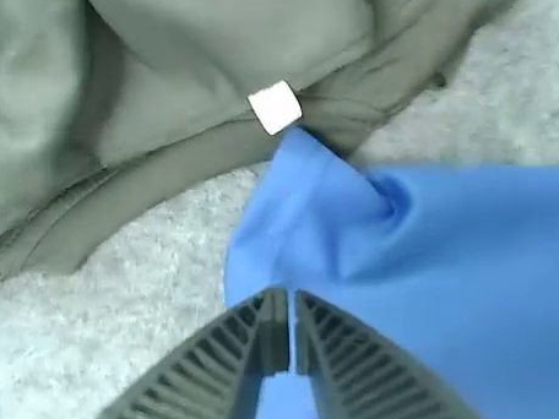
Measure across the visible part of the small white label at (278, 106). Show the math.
Actual size ≈ 1.3 cm
Edge pixels: (256, 117), (296, 98)
Size in pixels = √((296 − 256)² + (117 − 98)²) = 44 px
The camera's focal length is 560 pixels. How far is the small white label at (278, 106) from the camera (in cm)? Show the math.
Depth = focal length × actual size / size in pixels = 560 × 1.3 / 44 = 16.5 cm
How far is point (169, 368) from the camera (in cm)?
9.8
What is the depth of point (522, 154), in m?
0.20
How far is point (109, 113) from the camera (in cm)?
17.6
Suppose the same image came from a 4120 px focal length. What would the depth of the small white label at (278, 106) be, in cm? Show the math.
Depth = focal length × actual size / size in pixels = 4120 × 1.3 / 44 = 121.7 cm
